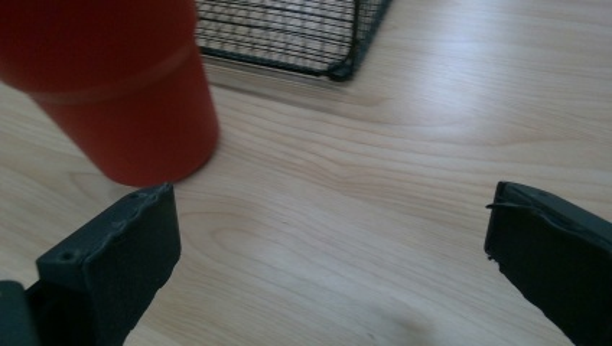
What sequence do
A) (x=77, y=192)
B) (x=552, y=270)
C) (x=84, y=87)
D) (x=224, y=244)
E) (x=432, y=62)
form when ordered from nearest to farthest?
(x=552, y=270), (x=84, y=87), (x=224, y=244), (x=77, y=192), (x=432, y=62)

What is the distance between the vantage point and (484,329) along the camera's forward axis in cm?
12.5

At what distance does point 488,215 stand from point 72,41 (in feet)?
0.613

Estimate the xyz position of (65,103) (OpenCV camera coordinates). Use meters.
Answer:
(-0.092, -0.027, 0.120)

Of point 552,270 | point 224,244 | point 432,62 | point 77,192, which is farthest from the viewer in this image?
point 432,62

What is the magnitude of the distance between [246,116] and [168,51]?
8.6 cm

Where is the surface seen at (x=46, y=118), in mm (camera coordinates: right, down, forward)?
(-177, -37, 213)

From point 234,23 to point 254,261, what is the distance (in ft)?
0.726

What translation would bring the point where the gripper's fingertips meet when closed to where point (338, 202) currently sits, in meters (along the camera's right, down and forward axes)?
(0.008, 0.009, 0.051)

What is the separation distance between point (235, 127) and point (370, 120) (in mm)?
86

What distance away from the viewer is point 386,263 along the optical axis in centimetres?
14.3

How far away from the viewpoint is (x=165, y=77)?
0.130 meters

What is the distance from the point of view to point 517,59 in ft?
0.768

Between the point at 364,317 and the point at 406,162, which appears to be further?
the point at 406,162

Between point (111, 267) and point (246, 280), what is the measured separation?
0.086m

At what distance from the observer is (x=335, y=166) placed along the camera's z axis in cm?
17.8

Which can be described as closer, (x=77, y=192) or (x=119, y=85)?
(x=119, y=85)

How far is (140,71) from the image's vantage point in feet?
0.393

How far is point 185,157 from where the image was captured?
0.164 meters

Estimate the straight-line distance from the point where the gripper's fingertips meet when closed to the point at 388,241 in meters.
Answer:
0.055

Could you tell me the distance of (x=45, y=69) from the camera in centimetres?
10.6

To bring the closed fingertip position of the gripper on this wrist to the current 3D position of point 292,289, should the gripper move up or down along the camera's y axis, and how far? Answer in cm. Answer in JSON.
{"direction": "down", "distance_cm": 4.4}

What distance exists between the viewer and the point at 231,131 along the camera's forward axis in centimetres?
19.8

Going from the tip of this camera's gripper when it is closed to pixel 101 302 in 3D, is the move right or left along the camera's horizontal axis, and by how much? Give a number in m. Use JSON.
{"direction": "left", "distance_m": 0.046}

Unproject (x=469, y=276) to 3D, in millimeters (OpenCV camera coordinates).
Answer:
(73, 46, 138)

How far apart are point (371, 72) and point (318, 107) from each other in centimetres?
5.5
